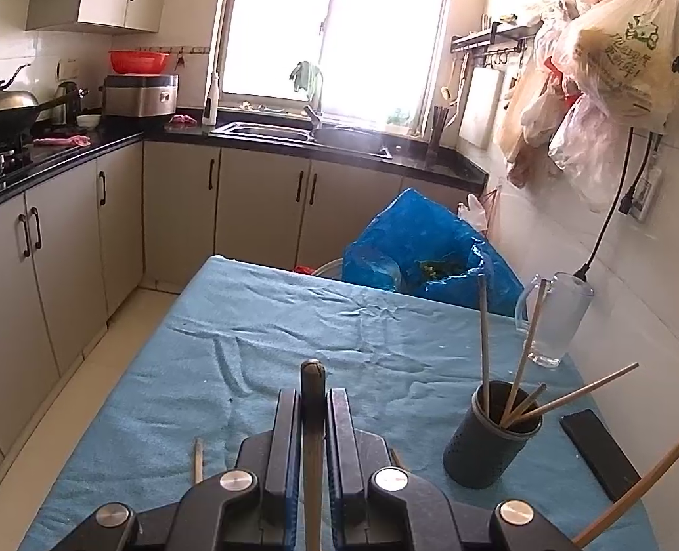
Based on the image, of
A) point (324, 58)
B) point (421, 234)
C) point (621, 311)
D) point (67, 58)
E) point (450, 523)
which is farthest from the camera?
point (324, 58)

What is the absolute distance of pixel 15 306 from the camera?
0.857 metres

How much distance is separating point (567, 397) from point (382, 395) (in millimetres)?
236

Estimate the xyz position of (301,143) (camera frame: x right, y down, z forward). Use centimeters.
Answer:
(-14.7, -53.2, 156.4)

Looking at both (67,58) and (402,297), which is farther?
(67,58)

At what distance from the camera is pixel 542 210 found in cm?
106.9

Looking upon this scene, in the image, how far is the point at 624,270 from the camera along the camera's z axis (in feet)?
2.243

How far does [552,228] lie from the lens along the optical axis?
1.006 metres

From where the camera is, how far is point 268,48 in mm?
1920

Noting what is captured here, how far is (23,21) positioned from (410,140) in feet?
6.380

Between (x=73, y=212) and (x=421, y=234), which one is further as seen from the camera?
(x=73, y=212)

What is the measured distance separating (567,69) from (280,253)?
4.410 feet

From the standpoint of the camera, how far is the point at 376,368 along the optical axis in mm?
547

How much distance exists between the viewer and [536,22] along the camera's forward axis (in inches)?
35.05

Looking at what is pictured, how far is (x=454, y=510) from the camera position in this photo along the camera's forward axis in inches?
2.77

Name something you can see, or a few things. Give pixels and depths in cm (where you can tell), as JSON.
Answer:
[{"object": "blue plastic bag", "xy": [416, 252], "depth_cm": 100.6}, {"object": "black phone", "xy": [596, 452], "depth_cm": 44.8}, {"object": "dark brown chopstick", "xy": [312, 488], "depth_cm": 11.6}, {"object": "glass mug", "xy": [557, 317]}, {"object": "table", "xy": [251, 357], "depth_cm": 51.3}, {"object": "dark grey holder", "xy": [491, 445], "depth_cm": 35.7}]

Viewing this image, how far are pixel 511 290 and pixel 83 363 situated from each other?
148.4 centimetres

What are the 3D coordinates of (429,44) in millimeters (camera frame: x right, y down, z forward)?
(491, -1228, 1861)
